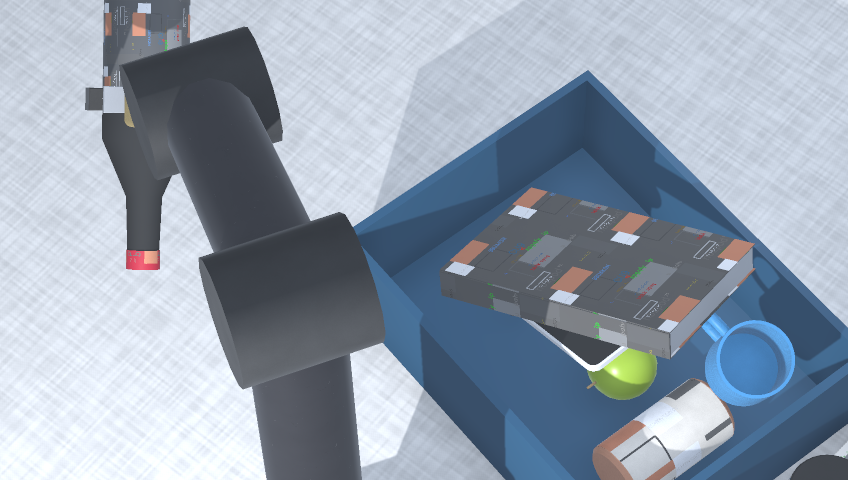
[request] Does the mug at [747, 360] sit beyond the 4 m mark from the camera? Answer in JSON.
[reply] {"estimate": false}
[request] At what distance from the camera does the can at [667, 436] appear? Give it in m. Answer in JSON.
[reply] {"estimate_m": 2.43}
[request] From the camera, how far is the book at [599, 272]? Give it in m. Answer in JSON.
[reply] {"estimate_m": 2.41}
[request] What distance is pixel [564, 174] from the camera at? Give it in m. Answer in JSON.
[reply] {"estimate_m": 2.66}
[request] How far into the scene is pixel [732, 221], counting from the camera? Give it in m. Answer in JSON.
[reply] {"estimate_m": 2.49}
[request] What's the 3D distance the book at [599, 272] to the can at [667, 436]? Give it in m. Answer in JSON.
[reply] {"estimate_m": 0.16}
[request] Say whether pixel [511, 53] is located less than 1.7 m from the camera that shot this. Answer in JSON.
[reply] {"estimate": false}
